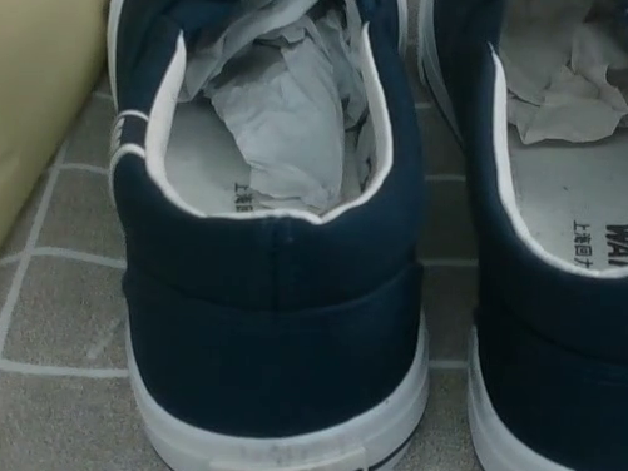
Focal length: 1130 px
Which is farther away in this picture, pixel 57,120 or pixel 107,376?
pixel 57,120
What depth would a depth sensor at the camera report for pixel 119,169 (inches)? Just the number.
9.4
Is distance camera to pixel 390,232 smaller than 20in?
yes
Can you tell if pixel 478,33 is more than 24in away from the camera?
no
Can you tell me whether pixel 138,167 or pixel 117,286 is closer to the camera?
pixel 138,167
